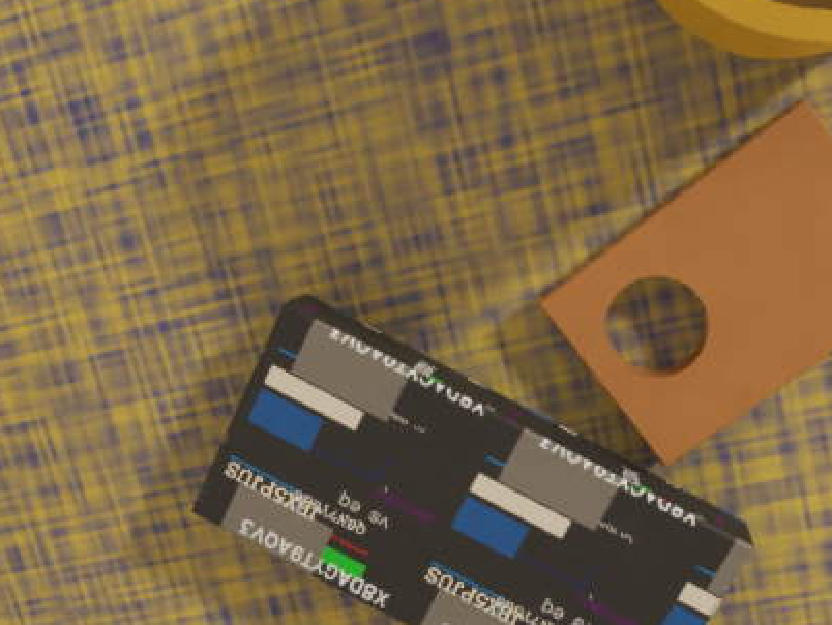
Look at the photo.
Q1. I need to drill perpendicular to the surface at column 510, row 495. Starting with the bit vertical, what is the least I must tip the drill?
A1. 0°

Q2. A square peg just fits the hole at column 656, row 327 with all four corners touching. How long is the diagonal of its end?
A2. 0.02 m

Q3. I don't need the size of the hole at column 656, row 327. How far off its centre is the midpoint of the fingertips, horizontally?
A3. 0.04 m

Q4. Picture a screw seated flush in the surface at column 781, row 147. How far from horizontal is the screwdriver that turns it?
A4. 90°

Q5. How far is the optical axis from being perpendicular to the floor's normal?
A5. 76°

